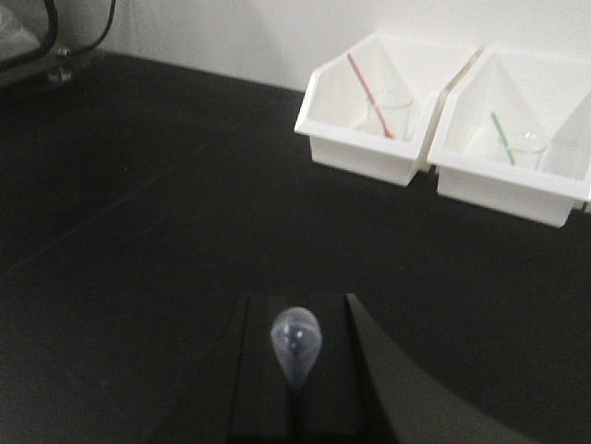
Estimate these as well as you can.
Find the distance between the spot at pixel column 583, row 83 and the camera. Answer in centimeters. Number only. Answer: 54.3
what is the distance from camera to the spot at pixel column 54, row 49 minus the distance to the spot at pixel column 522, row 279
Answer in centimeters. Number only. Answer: 39.7
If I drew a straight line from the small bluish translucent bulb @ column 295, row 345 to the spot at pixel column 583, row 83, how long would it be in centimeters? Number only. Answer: 59.0
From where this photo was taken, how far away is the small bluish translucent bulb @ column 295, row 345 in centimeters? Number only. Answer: 9.4
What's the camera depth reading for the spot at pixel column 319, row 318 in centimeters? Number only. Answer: 10.6
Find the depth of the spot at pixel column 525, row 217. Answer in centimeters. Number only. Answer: 46.7
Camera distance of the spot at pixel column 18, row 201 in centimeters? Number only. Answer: 53.3
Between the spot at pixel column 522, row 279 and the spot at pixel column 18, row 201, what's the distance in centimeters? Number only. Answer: 53.9
